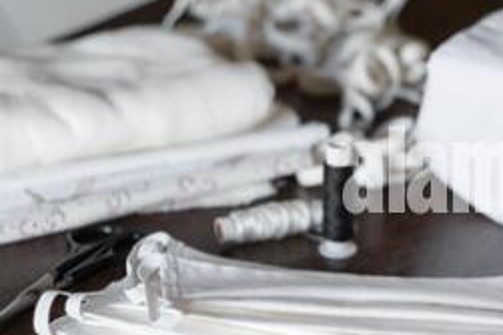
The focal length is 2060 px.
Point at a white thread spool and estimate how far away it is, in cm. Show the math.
Location: (269, 221)
Endpoints: (215, 231), (321, 213)
Span in the image = √((321 − 215)² + (231 − 213)²) = 108 px
True span ≈ 4.4 cm
Depth = focal length × true span ÷ span in the image = 2060 × 4.4 ÷ 108 = 83.9 cm
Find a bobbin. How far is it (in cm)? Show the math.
Location: (335, 199)
Endpoints: (337, 259), (339, 135)
Span in the image = √((339 − 337)² + (259 − 135)²) = 124 px
True span ≈ 5.0 cm
Depth = focal length × true span ÷ span in the image = 2060 × 5.0 ÷ 124 = 83.1 cm
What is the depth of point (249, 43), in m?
0.974
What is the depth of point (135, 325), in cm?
77.0
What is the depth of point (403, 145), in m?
0.894
